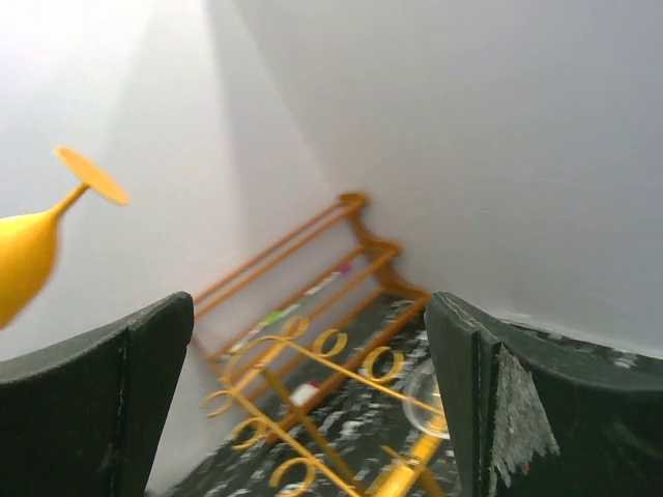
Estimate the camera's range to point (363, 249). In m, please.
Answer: 1.060
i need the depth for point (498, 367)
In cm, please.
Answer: 9.0
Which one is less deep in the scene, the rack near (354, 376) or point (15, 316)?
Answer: point (15, 316)
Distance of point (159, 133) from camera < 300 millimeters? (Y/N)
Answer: N
